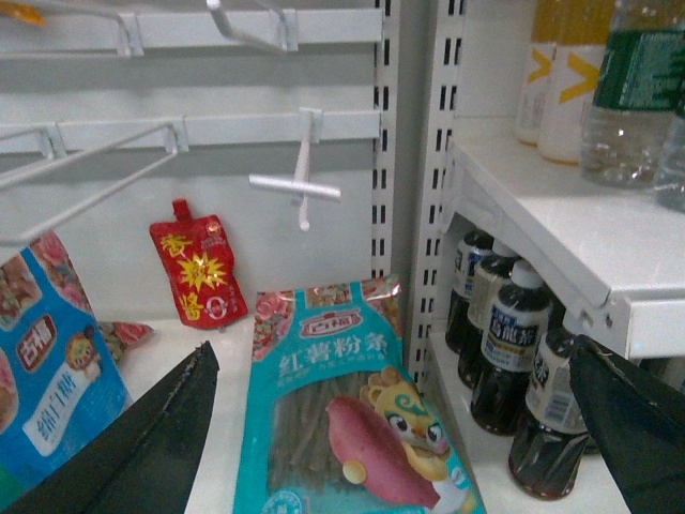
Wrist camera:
* **camera-to-teal noodle packet near column 343, row 419 distance:** 394 mm
* **horizontal and vertical end effector correction for the teal noodle packet near column 343, row 419:** 15 mm left, then 250 mm down
